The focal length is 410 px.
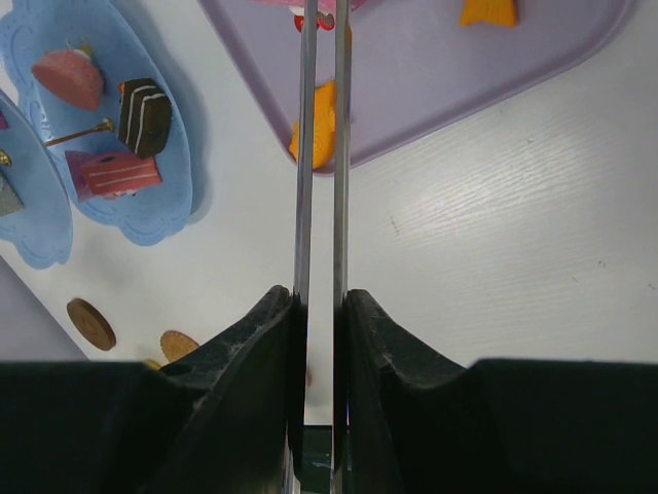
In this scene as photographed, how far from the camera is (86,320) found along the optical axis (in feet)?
2.296

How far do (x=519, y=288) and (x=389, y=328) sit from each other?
220mm

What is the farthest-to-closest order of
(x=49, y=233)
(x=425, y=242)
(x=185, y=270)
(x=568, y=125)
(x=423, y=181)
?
(x=185, y=270), (x=49, y=233), (x=425, y=242), (x=423, y=181), (x=568, y=125)

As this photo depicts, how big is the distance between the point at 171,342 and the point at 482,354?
444 mm

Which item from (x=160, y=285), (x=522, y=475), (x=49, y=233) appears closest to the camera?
(x=522, y=475)

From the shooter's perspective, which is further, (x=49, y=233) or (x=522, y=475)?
(x=49, y=233)

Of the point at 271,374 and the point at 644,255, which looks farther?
the point at 644,255

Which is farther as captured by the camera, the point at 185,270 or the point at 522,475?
the point at 185,270

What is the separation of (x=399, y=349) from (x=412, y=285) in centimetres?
24.8

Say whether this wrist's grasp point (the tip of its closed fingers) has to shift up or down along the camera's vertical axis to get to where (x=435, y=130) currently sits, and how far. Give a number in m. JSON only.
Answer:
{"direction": "up", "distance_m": 0.089}

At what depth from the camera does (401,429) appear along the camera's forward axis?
0.053 metres

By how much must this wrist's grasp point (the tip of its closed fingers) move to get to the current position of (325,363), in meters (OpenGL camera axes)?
(0.002, -0.111, -0.289)

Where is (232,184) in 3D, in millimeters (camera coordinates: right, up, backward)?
(-86, 54, -370)

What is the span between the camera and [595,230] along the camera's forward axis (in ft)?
0.786

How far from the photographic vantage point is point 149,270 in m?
0.523

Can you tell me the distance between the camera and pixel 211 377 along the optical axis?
6.7 centimetres

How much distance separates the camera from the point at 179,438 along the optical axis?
0.043 metres

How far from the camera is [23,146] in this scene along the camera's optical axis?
311mm

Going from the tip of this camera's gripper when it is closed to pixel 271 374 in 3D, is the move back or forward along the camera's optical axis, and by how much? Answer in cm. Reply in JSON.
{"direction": "back", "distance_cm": 6.0}

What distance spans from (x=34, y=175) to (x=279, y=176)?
20.1 cm

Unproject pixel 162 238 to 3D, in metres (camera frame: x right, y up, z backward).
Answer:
(-0.177, 0.006, -0.437)

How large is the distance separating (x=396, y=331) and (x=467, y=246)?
0.208 m

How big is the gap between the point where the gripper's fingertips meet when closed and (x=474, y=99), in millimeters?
160

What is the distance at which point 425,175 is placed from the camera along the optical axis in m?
0.275

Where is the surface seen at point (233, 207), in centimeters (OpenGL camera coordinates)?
(-8.8, 3.5, -38.5)

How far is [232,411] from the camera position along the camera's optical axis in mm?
55

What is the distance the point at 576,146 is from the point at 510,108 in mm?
42
